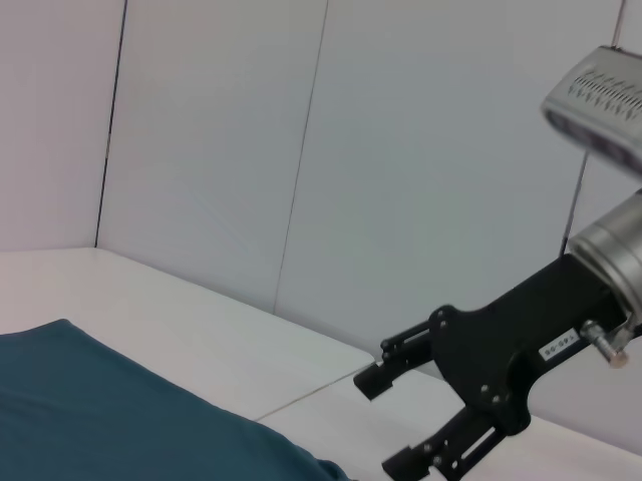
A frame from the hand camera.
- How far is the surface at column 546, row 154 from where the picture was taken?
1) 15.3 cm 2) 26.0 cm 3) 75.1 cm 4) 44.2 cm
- 3
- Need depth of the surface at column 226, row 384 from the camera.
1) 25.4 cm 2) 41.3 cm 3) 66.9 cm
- 3
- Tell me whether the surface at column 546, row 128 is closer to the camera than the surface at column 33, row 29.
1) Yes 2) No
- 1
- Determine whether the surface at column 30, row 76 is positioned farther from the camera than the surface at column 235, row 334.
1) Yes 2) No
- 1
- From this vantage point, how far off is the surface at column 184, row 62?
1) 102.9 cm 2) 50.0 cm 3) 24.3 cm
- 1
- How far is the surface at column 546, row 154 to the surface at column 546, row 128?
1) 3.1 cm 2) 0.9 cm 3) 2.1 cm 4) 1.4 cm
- 1
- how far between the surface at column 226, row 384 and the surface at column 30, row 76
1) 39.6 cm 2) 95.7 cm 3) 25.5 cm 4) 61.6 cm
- 4
